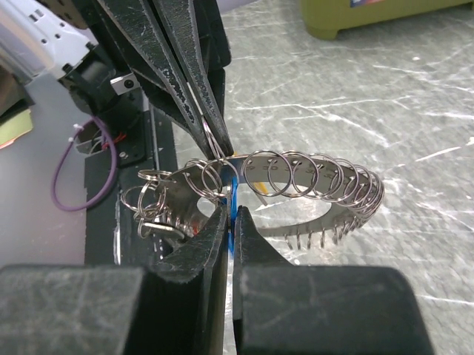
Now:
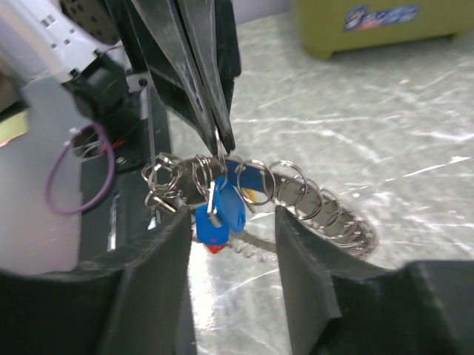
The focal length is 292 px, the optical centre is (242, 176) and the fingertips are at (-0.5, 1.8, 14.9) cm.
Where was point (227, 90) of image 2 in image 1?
[218, 87]
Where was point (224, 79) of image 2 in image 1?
[215, 71]
